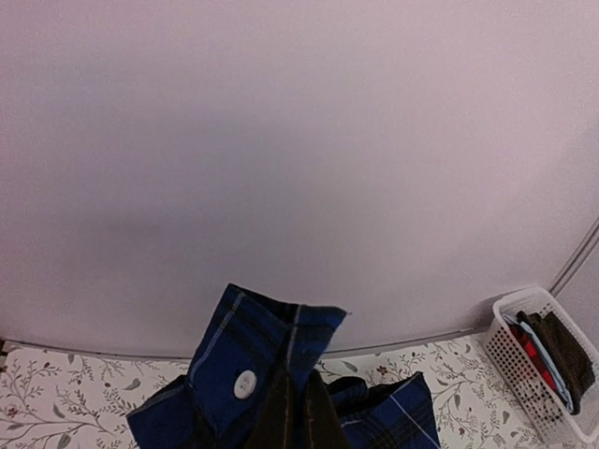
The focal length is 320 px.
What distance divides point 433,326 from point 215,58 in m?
0.572

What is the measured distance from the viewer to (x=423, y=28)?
0.744 feet

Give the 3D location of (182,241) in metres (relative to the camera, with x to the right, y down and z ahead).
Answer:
(-0.115, 0.022, 0.308)

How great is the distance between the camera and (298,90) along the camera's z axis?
0.244m

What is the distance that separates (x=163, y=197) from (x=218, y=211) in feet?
0.178

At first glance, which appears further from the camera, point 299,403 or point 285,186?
point 285,186

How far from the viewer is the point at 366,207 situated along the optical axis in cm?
33.3

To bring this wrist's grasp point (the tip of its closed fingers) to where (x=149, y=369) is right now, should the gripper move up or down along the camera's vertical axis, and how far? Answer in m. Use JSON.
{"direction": "down", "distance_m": 0.162}

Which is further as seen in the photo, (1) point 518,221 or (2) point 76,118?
(1) point 518,221

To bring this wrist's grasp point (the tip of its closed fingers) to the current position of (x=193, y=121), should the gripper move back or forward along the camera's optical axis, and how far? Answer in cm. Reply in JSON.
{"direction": "forward", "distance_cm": 14.6}

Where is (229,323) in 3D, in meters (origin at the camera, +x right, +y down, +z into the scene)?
(-0.025, 0.039, 0.115)

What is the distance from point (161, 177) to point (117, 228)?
77mm

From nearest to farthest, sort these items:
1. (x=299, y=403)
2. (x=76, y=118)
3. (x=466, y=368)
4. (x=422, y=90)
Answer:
(x=299, y=403) < (x=76, y=118) < (x=422, y=90) < (x=466, y=368)

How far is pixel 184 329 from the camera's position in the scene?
15.46 inches

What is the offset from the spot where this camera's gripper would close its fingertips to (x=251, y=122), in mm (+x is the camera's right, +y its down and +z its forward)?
(-37, -132, 158)

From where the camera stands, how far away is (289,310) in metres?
0.105

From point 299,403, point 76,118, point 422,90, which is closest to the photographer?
point 299,403

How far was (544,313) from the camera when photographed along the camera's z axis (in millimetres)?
586

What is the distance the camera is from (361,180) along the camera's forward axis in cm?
31.0

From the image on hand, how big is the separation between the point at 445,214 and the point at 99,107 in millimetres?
385

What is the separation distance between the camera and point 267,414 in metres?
0.067

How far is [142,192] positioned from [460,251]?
0.415m

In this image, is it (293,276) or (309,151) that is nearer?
(309,151)

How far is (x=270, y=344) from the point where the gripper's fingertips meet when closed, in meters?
0.015

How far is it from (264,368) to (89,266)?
29.7cm

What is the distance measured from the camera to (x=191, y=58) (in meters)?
0.210

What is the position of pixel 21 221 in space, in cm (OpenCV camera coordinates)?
(-28.6, 0.1, 24.6)
